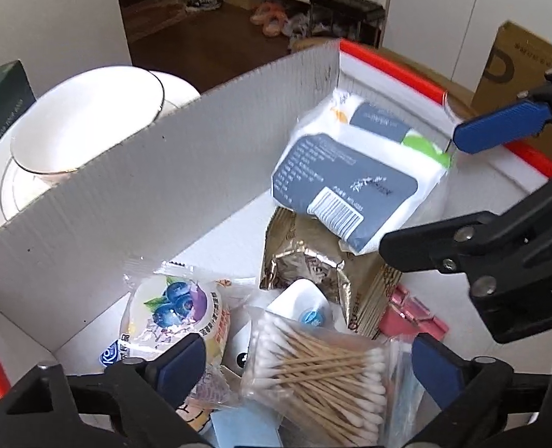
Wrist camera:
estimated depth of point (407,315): 208 mm
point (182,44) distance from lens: 2014 mm
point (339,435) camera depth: 162 mm
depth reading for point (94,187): 184 mm
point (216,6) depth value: 2295 mm
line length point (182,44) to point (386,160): 2153 mm
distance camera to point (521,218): 90 mm
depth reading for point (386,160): 203 mm
